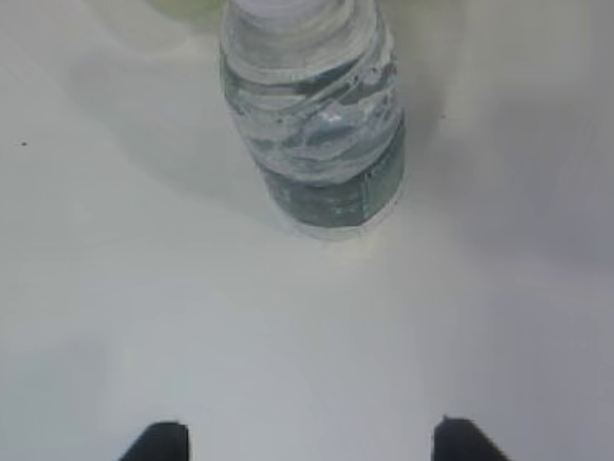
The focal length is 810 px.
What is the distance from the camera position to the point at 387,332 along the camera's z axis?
342mm

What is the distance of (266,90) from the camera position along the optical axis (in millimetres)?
235

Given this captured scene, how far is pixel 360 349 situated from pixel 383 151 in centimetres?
9.9

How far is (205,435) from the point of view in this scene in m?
0.340

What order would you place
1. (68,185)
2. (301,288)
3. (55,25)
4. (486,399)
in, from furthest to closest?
(55,25) → (68,185) → (301,288) → (486,399)

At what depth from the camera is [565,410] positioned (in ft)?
1.061

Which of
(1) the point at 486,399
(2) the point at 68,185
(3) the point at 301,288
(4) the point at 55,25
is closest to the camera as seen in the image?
(1) the point at 486,399

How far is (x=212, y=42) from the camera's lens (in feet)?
1.298

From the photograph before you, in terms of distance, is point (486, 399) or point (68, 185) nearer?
point (486, 399)

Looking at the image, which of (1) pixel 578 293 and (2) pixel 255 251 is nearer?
(1) pixel 578 293

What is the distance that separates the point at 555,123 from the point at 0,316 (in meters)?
0.263

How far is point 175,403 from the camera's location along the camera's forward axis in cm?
34.5

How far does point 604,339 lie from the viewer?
1.081 ft

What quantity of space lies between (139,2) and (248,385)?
199mm

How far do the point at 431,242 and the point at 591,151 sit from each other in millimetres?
79

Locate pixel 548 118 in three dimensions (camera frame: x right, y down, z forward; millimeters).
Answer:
(106, -49, 362)

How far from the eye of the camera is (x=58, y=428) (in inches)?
13.74

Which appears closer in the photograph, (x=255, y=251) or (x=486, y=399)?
(x=486, y=399)

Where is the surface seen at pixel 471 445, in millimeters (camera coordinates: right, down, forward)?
(22, 29, 109)

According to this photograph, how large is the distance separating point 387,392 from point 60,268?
159 millimetres

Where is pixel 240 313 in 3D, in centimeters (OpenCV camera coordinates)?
(-2.9, 3.6, 35.3)

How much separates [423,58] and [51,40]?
0.601 feet

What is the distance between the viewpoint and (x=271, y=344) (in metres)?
0.347
